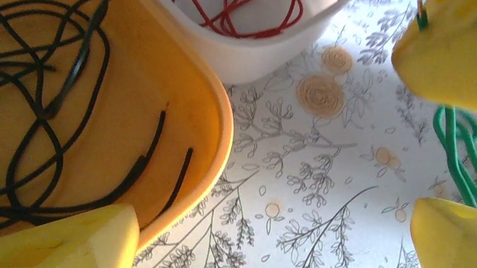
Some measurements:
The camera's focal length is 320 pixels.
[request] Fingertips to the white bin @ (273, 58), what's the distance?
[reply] The separation between the fingertips and the white bin @ (273, 58) measures 13.3 centimeters.
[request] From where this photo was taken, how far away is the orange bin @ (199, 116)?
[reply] Judging by eye, the orange bin @ (199, 116) is 19.6 centimeters from the camera.
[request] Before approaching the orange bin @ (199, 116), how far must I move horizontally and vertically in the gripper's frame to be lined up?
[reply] The sideways and vertical offset from the gripper's axis to the orange bin @ (199, 116) is 4.4 centimeters to the left and 2.3 centimeters down.
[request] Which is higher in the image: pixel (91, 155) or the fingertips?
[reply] Pixel (91, 155) is higher in the image.
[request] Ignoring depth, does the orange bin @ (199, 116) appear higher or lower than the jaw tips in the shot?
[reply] In the shot, the orange bin @ (199, 116) appears higher than the jaw tips.
